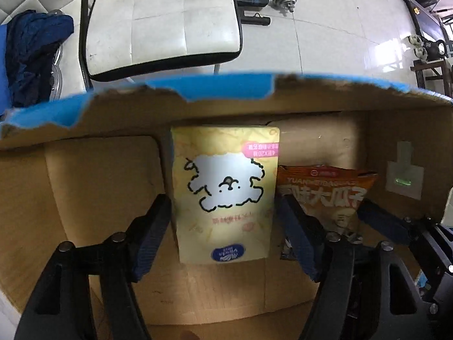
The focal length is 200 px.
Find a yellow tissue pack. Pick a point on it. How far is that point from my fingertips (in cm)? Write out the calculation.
Where the fingertips would meet: pixel (224, 197), depth: about 13.1 cm
Yellow tissue pack: pixel (223, 169), depth: about 10.3 cm
Ahead = object depth - fingertip depth = 10.3 - 13.1 = -2.8 cm
Right of the fingertips: about 0.0 cm
Down from the fingertips: about -2.3 cm
Straight-line distance = sqrt(ahead^2 + right^2 + down^2) = sqrt((-2.8)^2 + 0.0^2 + (-2.3)^2) = 3.6 cm
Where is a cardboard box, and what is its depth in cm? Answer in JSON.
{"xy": [70, 169], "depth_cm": 13.1}
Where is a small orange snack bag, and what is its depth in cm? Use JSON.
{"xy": [330, 193], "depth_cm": 11.5}
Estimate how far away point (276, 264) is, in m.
0.165
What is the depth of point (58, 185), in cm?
13.0
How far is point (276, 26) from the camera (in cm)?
82.5
